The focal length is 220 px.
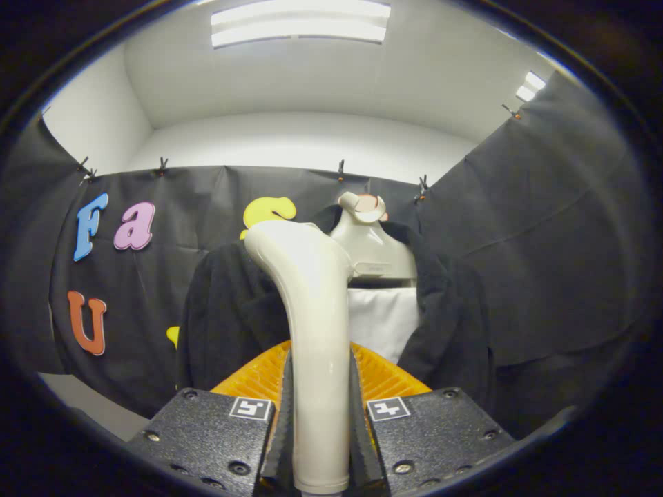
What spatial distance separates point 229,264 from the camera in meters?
0.211

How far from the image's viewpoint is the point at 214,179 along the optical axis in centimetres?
72.1

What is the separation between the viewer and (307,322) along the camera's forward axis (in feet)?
0.358

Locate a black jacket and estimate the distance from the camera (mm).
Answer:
(237, 324), 180 mm

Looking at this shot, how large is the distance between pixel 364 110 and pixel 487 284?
5.096 feet

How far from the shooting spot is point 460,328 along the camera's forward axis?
20.2 centimetres

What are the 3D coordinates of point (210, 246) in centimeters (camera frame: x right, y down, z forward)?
(-38.3, -0.8, 63.2)

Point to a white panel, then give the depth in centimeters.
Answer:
(385,324), 20.5 centimeters

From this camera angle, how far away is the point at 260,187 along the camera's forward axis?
29.96 inches

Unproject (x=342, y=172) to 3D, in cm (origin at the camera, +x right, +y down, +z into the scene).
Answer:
(4.7, -37.4, 90.0)

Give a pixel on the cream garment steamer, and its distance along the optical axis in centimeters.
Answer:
(309, 324), 10.8 centimeters

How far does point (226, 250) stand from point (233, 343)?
113 mm

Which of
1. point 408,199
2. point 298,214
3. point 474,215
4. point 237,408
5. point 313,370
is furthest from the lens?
point 408,199

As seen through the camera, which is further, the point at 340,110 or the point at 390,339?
the point at 340,110

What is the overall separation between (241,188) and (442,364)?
32.06 inches

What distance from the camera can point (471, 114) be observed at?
1.203 meters

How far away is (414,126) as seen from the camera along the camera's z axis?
1.430m

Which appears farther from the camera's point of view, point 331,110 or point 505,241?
point 331,110

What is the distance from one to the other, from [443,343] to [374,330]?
75 mm

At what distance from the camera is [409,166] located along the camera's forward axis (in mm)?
1198

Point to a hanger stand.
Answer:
(371, 252)
